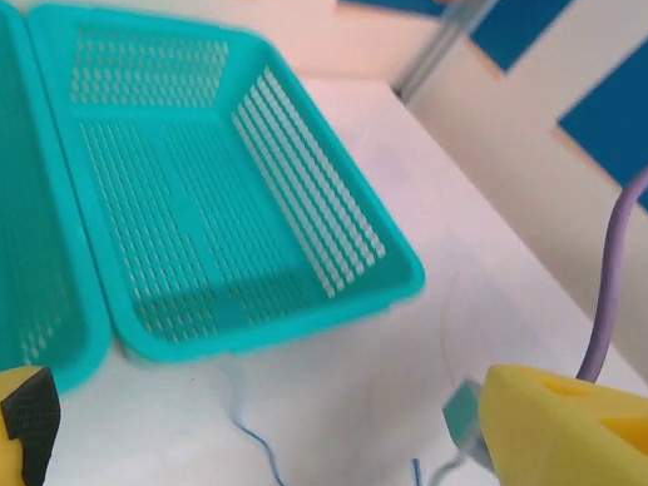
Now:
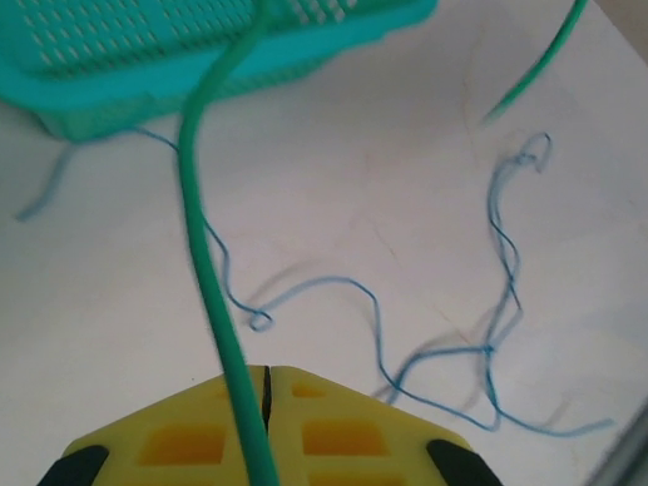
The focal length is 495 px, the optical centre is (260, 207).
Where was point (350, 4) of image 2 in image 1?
[359, 271]
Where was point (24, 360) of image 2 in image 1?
out of view
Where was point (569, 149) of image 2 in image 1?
hidden
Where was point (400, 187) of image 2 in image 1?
[397, 418]
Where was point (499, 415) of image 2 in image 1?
out of view
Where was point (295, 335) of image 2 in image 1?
out of view
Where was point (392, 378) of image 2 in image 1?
out of view
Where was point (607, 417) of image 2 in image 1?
out of view
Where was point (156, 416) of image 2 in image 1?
on the gripper
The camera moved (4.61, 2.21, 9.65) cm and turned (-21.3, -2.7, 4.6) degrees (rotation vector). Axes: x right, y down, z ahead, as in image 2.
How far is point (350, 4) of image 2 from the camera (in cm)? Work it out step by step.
Same point in image 1: (359, 271)
Lens distortion: small
Without the rotation = (359, 271) rotated by (21.3, 2.7, -4.6) degrees = (384, 74)
Shift in y = 74 − 4 = 70 px
Pixels from centre = 74 − 207 = -133 px
Depth = (focal length × move down − pixels from centre × move ahead) ÷ shift = (495 × 2.21 − (-133) × 9.65) ÷ 70 = (1093.95 − (-1283.45)) ÷ 70 = 2377.4 ÷ 70 = 34.0 cm
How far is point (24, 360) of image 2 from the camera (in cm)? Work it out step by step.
Same point in image 1: out of view, so can't triangulate
Depth by eye ≈ 24.4 cm
